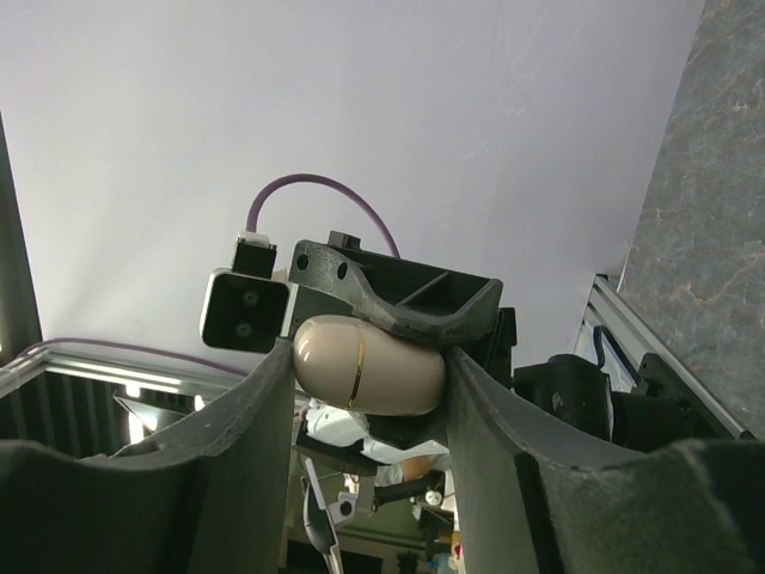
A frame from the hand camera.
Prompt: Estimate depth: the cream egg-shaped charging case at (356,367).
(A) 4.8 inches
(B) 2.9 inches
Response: A

